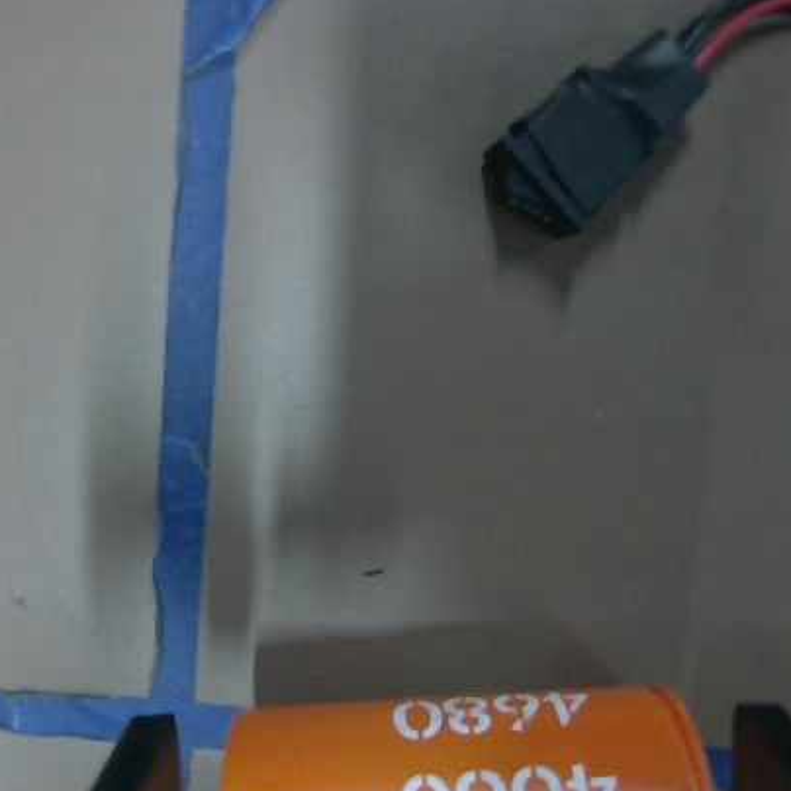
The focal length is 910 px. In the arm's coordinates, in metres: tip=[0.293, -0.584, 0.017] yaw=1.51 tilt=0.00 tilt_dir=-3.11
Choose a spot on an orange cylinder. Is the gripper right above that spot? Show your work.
Orange cylinder: at (461, 754)
Going straight down, the gripper lands at: (447, 730)
Error right in the image ≈ 0.001 m
Error up in the image ≈ 0.000 m
Image right, in the arm's axes = (cos(yaw), sin(yaw)) = (cos(1.51), sin(1.51)) = (0.061, 0.998)
Image up, in the arm's axes = (-sin(yaw), cos(yaw)) = (-0.998, 0.061)
Move = error right × image right + error up × image up = 0.001 × (0.061, 0.998) + 0.000 × (-0.998, 0.061) = (0.000, 0.001) m
New position = tip + move = (0.293, -0.584) + (0.000, 0.001) = (0.293, -0.583) m
Distance to move = √(0.000² + 0.001²) = 0.001 m
Lined up (within 0.02 m)? 0.001 < 0.02, so yes
